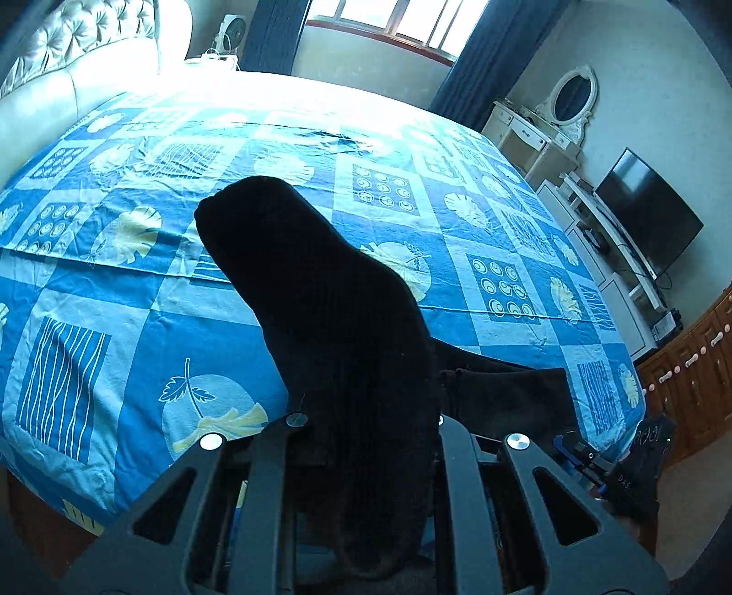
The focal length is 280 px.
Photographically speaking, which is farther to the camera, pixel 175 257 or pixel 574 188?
pixel 574 188

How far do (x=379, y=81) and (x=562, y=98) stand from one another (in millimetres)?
2014

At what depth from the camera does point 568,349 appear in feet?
1.53

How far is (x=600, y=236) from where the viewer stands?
147.8 cm

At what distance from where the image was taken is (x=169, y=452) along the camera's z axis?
188mm

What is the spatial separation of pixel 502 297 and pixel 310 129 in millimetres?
648

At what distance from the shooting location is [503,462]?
6.0cm

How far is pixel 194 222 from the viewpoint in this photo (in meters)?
0.37

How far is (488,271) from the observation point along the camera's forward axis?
523mm

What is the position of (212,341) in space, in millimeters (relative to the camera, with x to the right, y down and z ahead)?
(-169, 51, 276)

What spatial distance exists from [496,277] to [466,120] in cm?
300.8

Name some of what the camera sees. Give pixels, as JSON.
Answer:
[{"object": "TV", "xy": [649, 219]}, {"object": "pants", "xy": [338, 330]}, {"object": "window", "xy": [389, 23]}, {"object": "oval mirror", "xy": [571, 95]}]

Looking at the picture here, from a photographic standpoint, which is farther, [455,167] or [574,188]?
[574,188]

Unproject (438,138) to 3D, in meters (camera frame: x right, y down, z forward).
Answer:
(0.301, -0.646, 1.010)

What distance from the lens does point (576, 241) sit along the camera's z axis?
5.041 ft

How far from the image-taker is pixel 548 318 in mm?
501

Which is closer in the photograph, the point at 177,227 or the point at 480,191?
the point at 177,227

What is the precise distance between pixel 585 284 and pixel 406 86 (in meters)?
2.86
